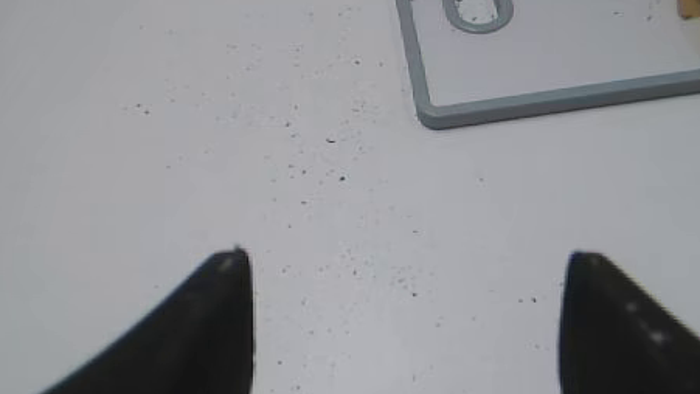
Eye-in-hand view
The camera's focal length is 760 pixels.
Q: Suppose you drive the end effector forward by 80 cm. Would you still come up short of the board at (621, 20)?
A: No.
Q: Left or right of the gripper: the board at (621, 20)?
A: Right, that's it.
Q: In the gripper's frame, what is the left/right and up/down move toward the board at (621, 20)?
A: The gripper should go 12.7 cm to the right and 3.5 cm down.
